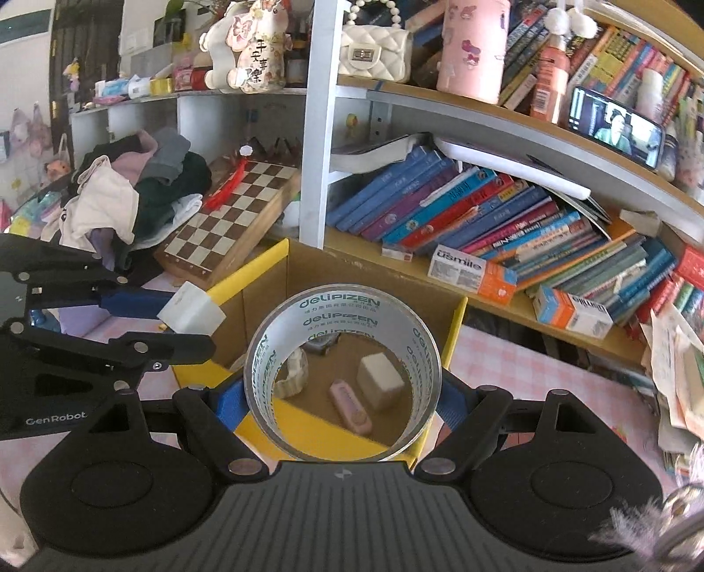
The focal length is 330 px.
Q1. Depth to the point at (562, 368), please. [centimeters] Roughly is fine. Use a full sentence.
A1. The range from the camera to the point at (562, 368) is 43 centimeters.

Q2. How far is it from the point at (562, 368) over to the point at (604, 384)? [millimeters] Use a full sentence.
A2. Taking depth into account, the point at (562, 368) and the point at (604, 384) are 95 millimeters apart.

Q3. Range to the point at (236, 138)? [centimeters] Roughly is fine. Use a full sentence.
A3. Relative to the camera, the point at (236, 138) sits at a depth of 82 centimeters.

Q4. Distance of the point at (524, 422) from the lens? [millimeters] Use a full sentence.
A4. The distance from the camera to the point at (524, 422) is 75 millimeters.

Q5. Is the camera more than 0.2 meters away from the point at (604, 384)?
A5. yep

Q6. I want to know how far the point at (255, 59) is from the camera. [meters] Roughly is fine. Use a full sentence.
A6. The point at (255, 59) appears at a camera distance of 0.42 meters.

